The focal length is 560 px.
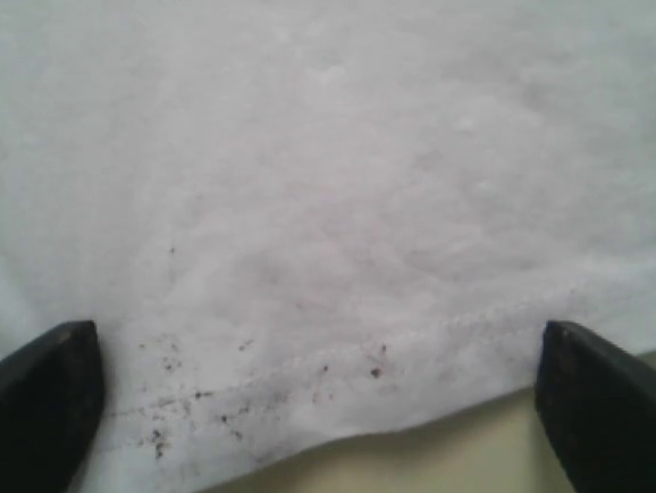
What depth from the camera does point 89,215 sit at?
0.121m

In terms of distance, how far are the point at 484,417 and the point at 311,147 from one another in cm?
7.1

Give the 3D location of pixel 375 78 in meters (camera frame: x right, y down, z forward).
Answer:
(0.011, -0.039, 0.127)

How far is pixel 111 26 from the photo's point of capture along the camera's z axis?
11.9cm

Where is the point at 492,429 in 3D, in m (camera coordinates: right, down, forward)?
(0.036, 0.040, 0.127)

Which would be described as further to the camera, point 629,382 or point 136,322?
point 136,322

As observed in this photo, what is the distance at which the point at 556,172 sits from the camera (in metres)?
0.131

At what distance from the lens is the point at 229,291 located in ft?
0.399

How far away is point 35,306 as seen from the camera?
121 millimetres

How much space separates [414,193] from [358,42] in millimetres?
37

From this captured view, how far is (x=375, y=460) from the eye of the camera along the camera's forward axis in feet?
0.413

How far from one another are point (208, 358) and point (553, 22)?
10.9 centimetres

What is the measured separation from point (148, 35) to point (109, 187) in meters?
0.035

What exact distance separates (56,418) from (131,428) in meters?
0.018

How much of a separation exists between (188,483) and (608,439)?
78 millimetres

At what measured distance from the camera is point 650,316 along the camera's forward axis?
0.128 meters

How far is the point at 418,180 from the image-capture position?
12.7cm

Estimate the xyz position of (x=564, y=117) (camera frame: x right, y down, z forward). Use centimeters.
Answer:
(5.5, -3.0, 13.1)

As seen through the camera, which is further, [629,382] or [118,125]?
[118,125]

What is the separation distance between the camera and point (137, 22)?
120 mm
